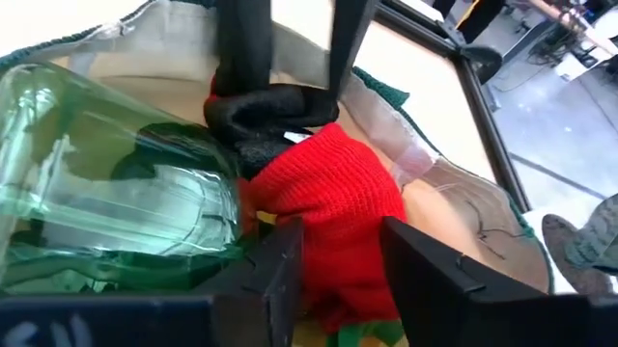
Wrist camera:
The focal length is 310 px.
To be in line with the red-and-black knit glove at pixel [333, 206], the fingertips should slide 3 mm to the left.
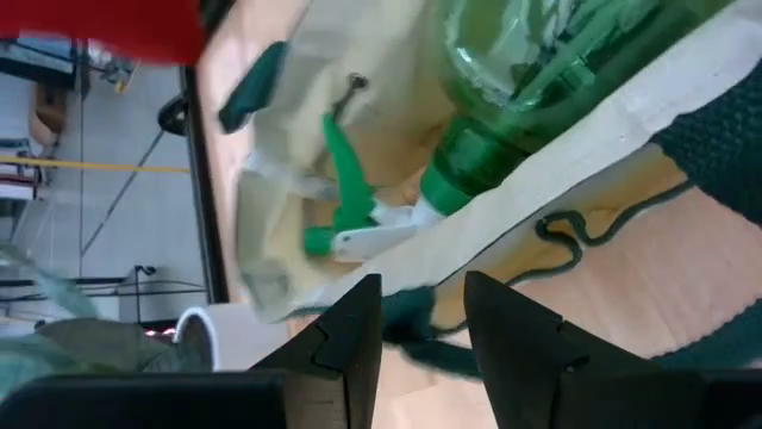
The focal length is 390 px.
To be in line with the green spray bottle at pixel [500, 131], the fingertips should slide 33 mm to the right.
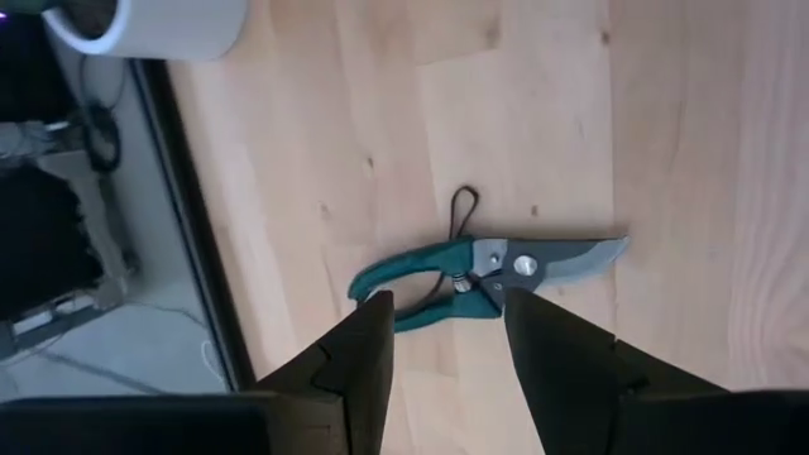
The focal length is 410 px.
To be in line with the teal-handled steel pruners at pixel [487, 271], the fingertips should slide 33 mm to the right.
